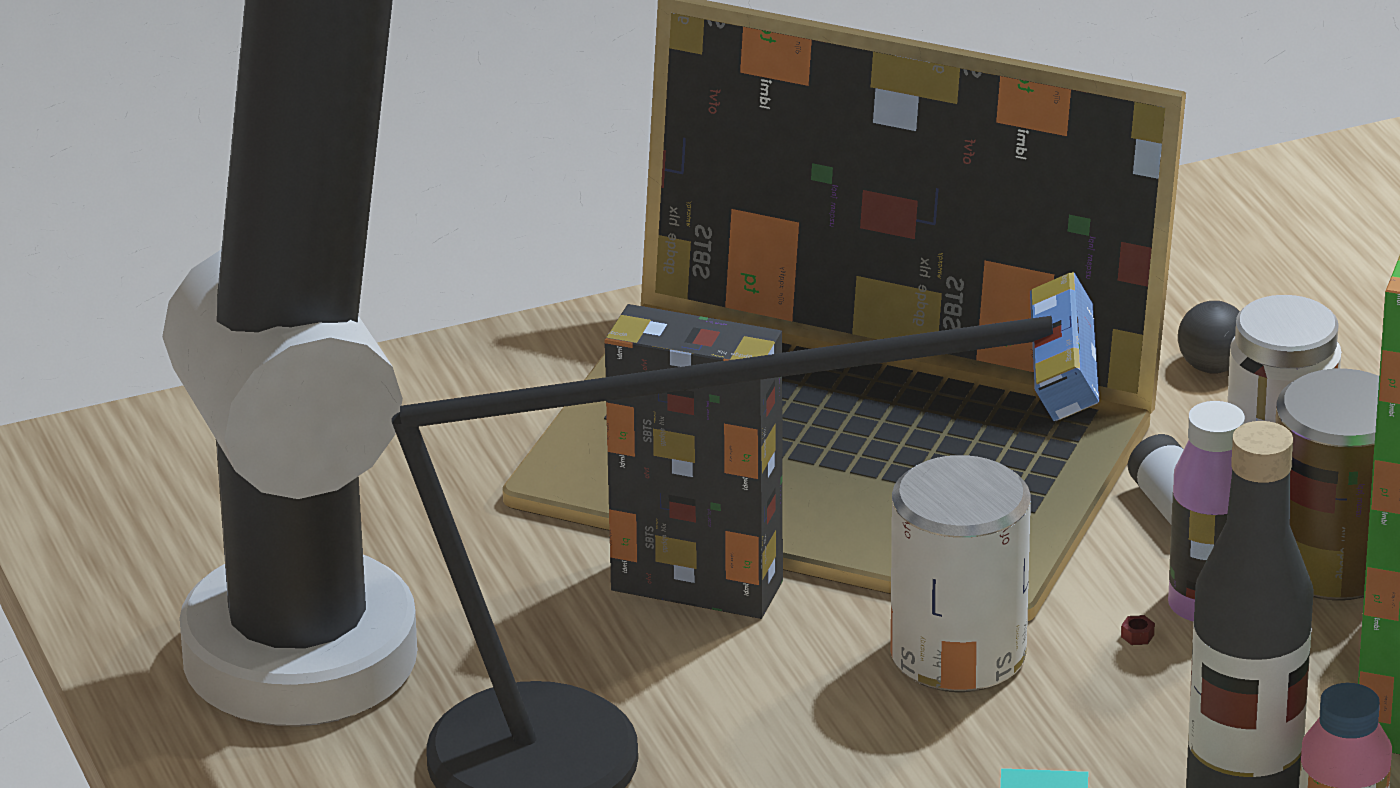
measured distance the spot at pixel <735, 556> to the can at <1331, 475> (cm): 33
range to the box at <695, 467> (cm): 294
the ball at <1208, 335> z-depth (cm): 315
